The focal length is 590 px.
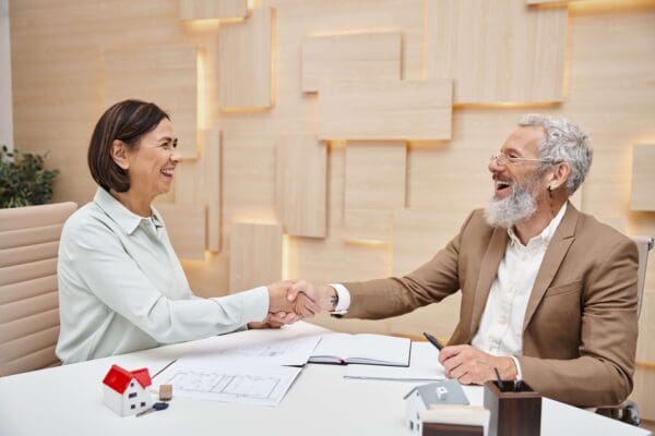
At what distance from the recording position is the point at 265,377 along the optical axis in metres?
1.47

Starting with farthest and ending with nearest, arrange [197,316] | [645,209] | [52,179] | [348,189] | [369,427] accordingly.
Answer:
[52,179] → [348,189] → [645,209] → [197,316] → [369,427]

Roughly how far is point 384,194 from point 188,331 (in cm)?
148

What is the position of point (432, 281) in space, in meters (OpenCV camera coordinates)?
(0.40, 0.24, 2.21)

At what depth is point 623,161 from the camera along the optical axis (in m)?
2.48

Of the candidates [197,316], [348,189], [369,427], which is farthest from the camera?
[348,189]

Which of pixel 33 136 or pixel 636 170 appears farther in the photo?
pixel 33 136

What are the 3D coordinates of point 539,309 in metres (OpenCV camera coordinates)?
(0.64, 0.27, 1.76)

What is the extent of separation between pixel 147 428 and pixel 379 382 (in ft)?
1.85

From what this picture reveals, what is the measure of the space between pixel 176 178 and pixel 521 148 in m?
2.16

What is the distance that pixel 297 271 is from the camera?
125 inches

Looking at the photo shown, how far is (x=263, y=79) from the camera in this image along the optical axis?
3.12 metres

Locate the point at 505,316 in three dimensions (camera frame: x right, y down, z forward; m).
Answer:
(0.58, 0.32, 1.90)

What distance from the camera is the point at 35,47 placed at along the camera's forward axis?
3805 mm

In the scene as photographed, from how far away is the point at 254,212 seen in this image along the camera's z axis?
326 cm

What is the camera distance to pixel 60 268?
1786 mm

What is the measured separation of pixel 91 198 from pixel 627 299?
312cm

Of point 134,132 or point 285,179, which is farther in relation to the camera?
point 285,179

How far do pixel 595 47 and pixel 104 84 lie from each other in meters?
2.72

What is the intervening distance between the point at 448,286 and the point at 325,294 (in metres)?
0.50

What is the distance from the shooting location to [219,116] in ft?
10.9

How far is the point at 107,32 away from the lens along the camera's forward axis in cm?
356
